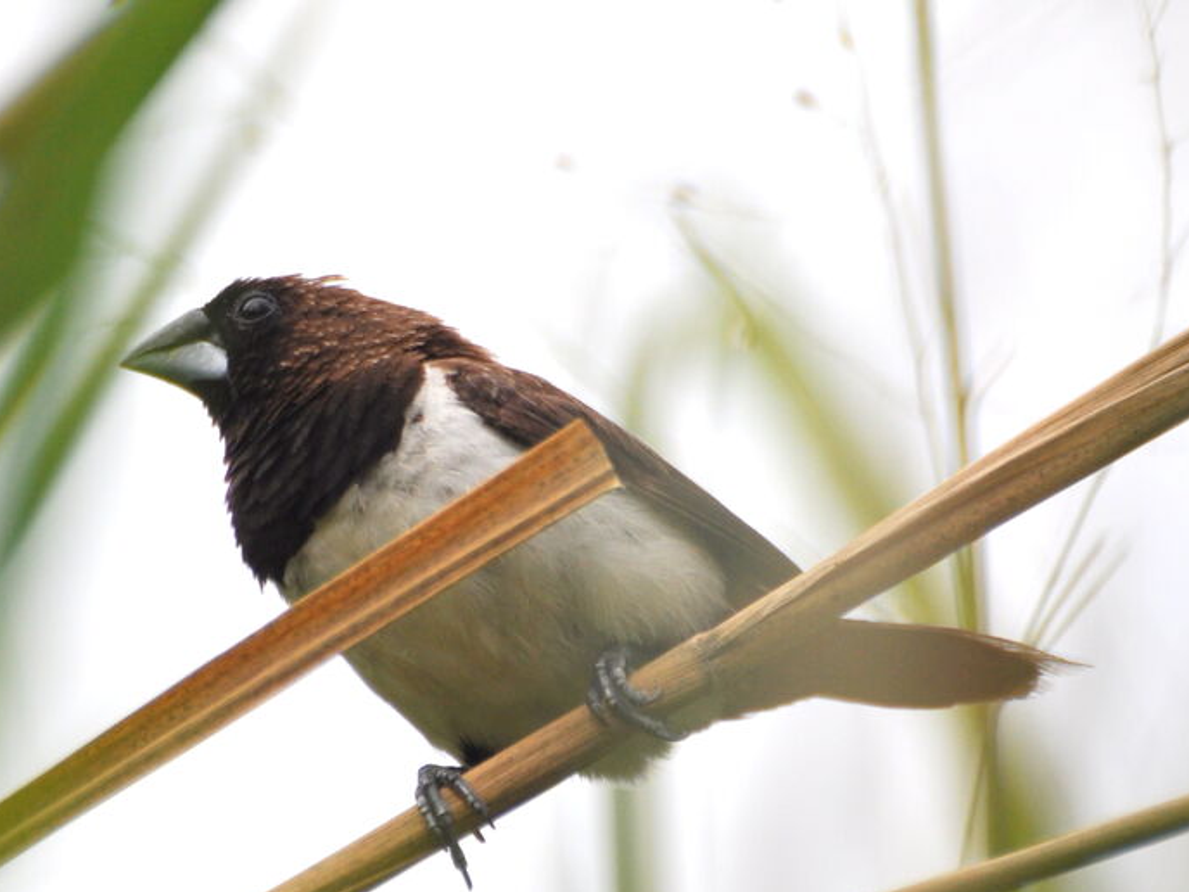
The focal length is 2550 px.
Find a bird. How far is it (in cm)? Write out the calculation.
Position in the image: (533, 607)
Edge pixels: (130, 353), (1022, 692)
Size in pixels = sqrt((1022 - 130)**2 + (692 - 353)**2) = 954 px
Real size ~ 10.3 cm
Depth = focal length * real size / size in pixels = 2550 * 10.3 / 954 = 27.5 cm
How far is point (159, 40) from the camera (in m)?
0.142
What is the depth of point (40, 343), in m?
0.141
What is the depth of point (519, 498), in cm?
16.9
